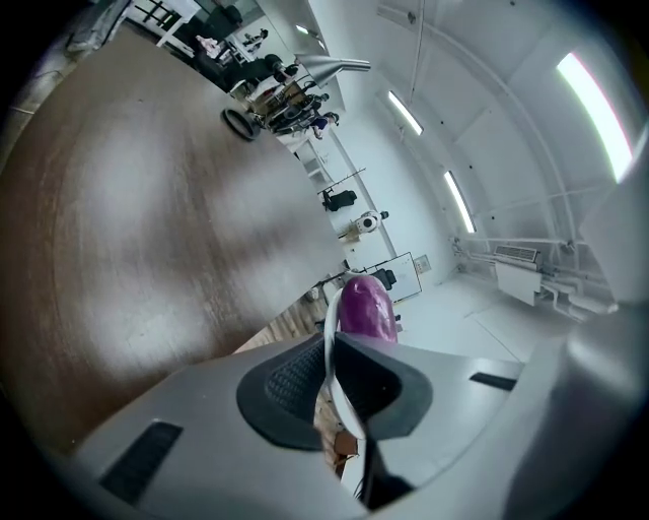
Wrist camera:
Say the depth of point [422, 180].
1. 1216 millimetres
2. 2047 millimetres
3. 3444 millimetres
3.
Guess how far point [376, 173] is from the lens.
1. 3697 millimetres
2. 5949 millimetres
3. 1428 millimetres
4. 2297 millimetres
1.
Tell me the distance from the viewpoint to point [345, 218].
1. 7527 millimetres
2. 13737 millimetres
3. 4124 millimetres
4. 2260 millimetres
3.
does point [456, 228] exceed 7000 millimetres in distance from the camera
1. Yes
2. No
2.
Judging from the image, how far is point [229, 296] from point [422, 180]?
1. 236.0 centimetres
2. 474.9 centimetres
2.
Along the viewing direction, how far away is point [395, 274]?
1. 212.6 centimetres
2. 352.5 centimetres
2.
